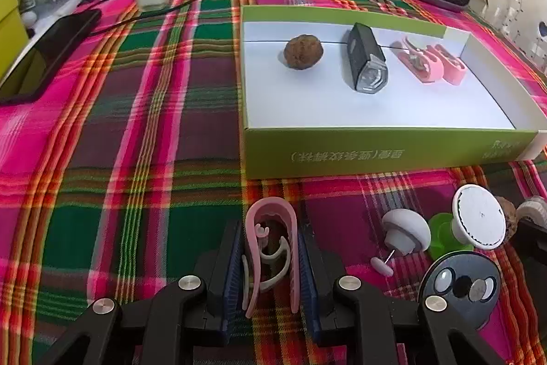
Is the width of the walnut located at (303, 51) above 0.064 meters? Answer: no
